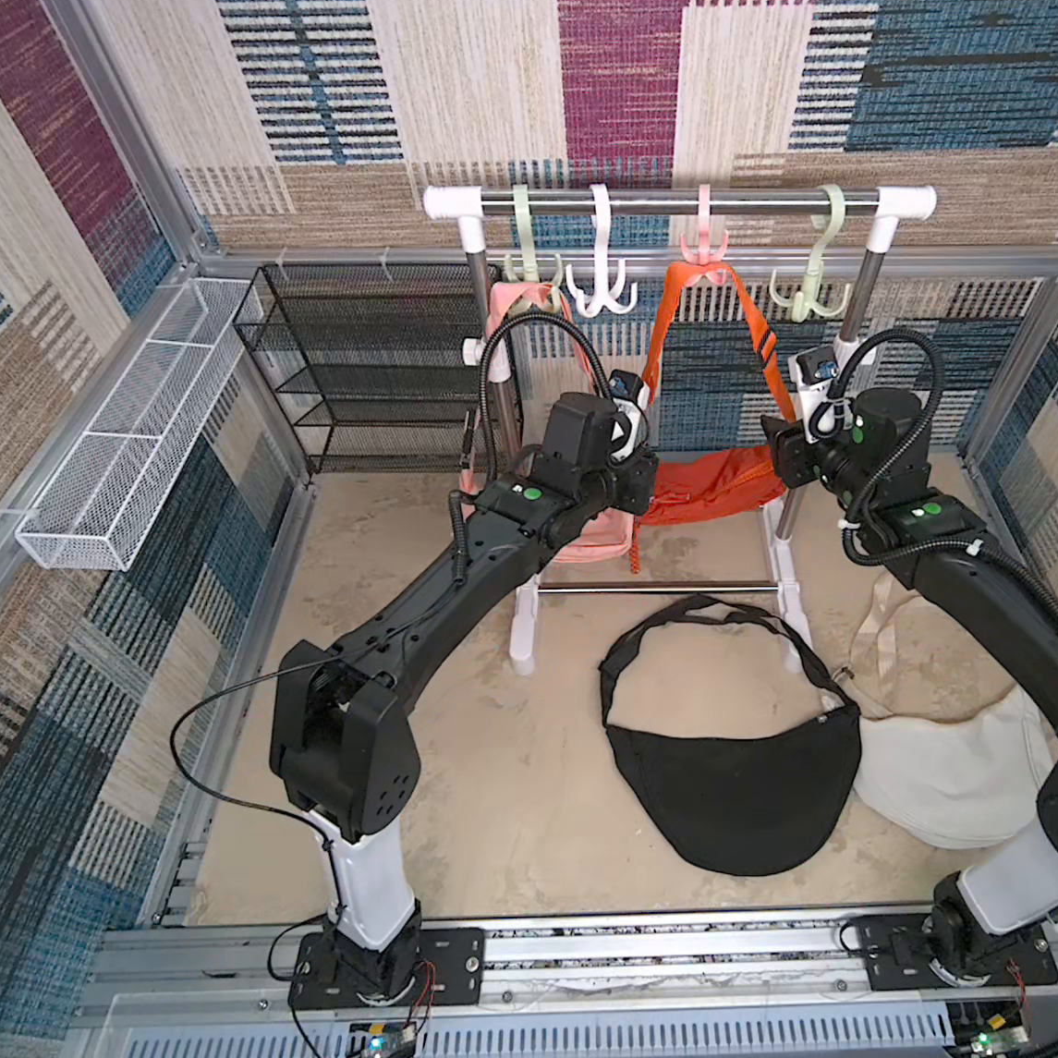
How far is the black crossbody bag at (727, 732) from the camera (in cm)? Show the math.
Endpoints: (625, 629), (829, 834)
Actual size ≈ 35.7 cm
Size in pixels = √((829 - 625)² + (834 - 629)²) = 289 px
Focal length ≈ 700 px
Depth = focal length · actual size / size in pixels = 700 · 35.7 / 289 = 86.5 cm
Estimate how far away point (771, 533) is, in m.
1.07
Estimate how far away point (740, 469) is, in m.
0.94
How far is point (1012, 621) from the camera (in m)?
0.52
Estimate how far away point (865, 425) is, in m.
0.63
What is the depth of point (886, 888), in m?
0.80
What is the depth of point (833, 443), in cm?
71.4
